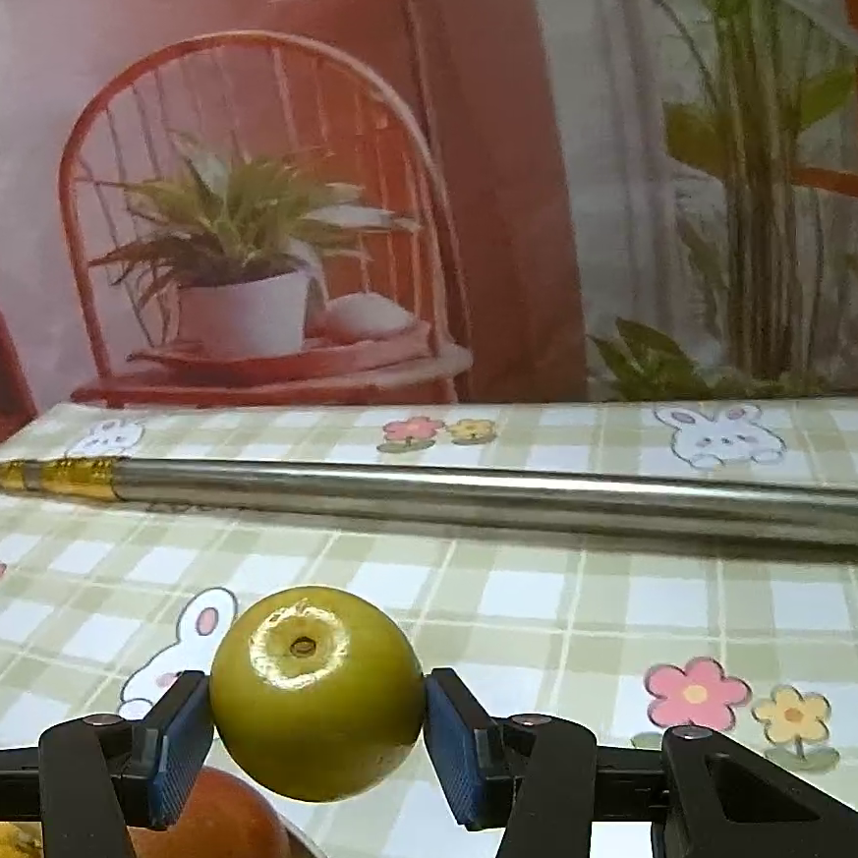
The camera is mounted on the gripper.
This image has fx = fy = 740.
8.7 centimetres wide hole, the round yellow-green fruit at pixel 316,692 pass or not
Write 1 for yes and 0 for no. 1
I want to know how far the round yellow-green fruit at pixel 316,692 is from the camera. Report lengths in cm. 12.5
